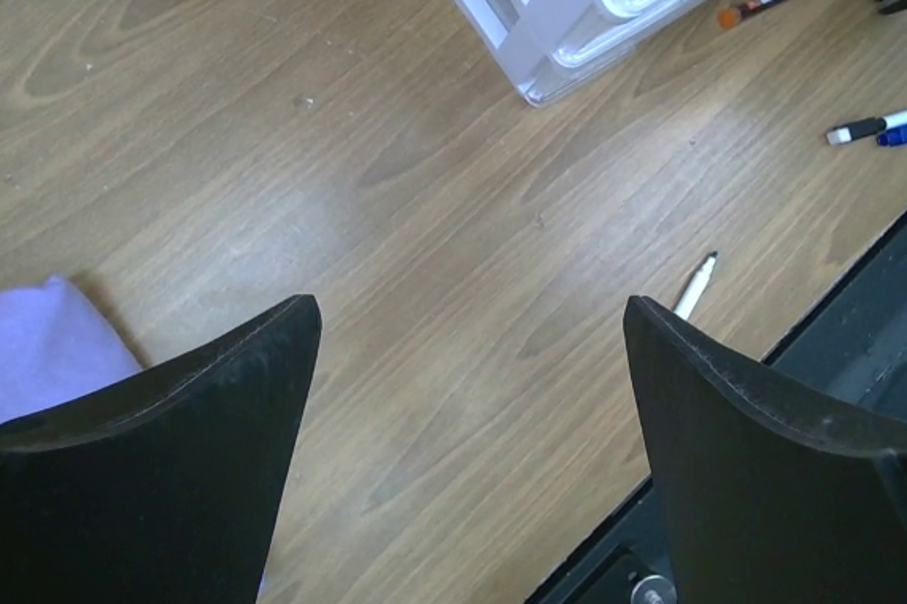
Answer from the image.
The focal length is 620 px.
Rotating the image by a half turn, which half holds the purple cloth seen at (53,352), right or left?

right

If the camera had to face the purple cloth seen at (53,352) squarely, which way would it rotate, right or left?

left

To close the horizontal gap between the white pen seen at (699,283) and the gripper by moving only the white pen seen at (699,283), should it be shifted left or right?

left

